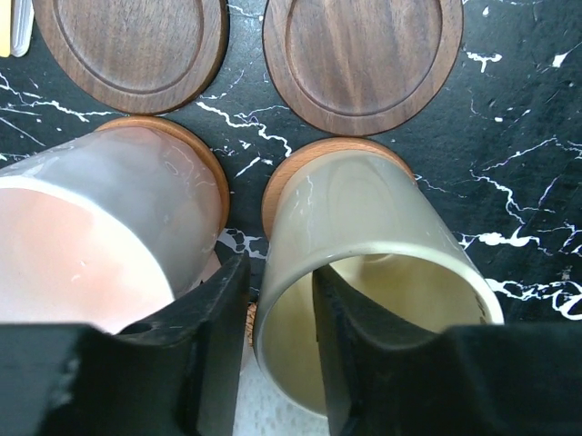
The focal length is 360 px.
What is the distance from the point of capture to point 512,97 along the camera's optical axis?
174mm

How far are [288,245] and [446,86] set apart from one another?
119 millimetres

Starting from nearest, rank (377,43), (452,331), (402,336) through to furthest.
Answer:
(452,331) → (402,336) → (377,43)

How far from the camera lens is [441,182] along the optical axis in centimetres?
19.6

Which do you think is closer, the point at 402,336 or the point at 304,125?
the point at 402,336

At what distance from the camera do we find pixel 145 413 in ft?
0.18

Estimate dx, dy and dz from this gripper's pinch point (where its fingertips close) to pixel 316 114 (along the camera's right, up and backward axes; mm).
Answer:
(18, 71, -28)

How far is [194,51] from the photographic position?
0.548 ft

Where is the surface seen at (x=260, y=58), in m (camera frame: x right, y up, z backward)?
(-0.012, 0.079, -0.173)

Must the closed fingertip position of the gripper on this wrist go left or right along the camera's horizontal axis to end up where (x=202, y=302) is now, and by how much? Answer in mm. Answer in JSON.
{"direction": "left", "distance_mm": 20}

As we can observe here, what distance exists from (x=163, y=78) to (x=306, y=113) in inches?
2.85

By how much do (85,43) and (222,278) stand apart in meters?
0.14

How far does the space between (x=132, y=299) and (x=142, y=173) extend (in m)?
0.07

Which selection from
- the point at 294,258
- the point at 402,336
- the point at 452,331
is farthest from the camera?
the point at 294,258

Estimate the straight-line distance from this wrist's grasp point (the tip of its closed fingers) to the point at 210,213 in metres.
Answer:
0.04

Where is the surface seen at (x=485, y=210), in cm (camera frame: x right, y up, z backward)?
(11.4, 0.6, -20.1)

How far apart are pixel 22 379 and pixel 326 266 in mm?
104

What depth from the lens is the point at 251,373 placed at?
0.20m

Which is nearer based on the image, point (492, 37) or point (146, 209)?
point (146, 209)

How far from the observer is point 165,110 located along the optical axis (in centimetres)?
18.0

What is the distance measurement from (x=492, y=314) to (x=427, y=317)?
4.5cm

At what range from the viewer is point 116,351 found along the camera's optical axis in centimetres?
4.1

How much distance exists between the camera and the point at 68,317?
15.9 cm

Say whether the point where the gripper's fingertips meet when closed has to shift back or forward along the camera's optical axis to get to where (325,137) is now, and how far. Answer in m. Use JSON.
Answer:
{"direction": "forward", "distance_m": 0.038}

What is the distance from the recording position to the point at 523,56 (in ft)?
0.54

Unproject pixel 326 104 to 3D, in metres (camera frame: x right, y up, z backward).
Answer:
(0.020, 0.057, -0.175)

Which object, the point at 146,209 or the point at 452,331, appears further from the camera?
the point at 146,209
